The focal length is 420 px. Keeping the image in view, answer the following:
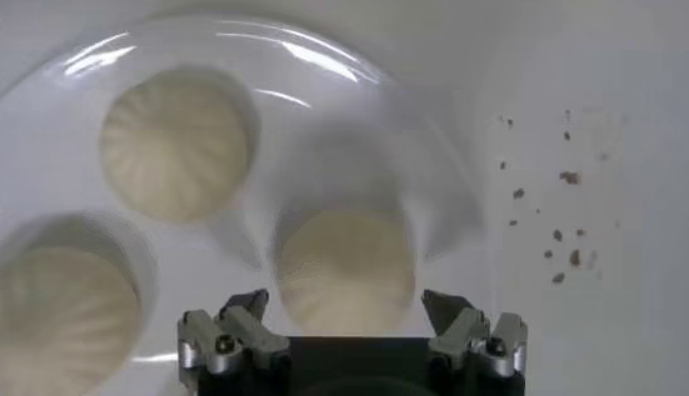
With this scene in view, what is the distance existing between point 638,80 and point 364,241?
0.779 feet

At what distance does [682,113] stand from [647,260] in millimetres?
112

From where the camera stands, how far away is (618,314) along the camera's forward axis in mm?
291

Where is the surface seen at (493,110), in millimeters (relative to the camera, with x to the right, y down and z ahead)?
(102, -60, 289)

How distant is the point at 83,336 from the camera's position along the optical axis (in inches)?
7.57

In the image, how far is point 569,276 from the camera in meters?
0.288

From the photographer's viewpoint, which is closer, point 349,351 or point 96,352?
point 349,351

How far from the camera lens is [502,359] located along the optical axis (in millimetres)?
147

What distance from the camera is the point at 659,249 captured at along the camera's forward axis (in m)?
0.300

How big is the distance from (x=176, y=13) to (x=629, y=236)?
1.119 feet

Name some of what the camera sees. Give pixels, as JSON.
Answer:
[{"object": "baozi", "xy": [344, 270]}]

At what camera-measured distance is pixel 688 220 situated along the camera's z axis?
30.5cm

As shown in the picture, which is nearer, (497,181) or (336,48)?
(336,48)

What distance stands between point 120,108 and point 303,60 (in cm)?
10.5

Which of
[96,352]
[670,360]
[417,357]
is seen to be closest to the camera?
[417,357]

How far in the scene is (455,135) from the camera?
28.2cm

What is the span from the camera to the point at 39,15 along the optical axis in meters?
0.246

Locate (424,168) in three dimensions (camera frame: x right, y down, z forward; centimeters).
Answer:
(5.0, -1.9, 26.6)
